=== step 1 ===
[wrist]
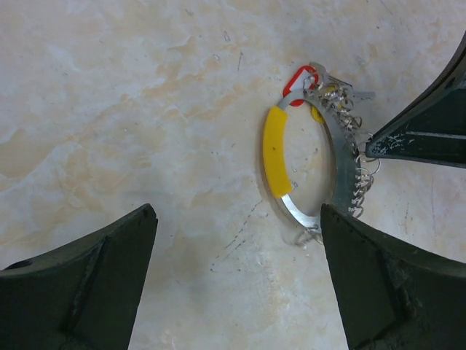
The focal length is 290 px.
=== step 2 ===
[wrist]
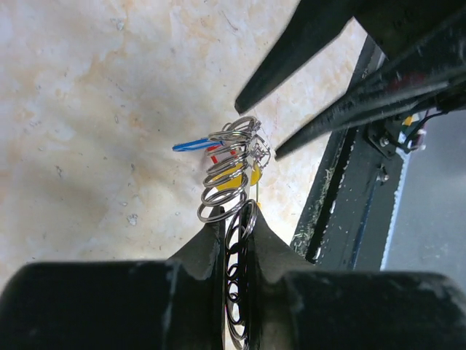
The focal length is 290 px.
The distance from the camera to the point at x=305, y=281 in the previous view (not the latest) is 23 centimeters.
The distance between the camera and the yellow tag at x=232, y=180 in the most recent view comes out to 13 centimeters.
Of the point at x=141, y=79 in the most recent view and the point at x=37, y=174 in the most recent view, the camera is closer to the point at x=37, y=174 in the most recent view.
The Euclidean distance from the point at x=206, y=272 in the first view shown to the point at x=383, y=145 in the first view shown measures 18 centimeters.
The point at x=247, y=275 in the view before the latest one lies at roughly 21 centimeters from the camera.
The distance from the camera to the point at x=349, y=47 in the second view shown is 43 centimeters.
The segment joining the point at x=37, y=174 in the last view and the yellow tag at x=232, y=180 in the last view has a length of 16 centimeters.
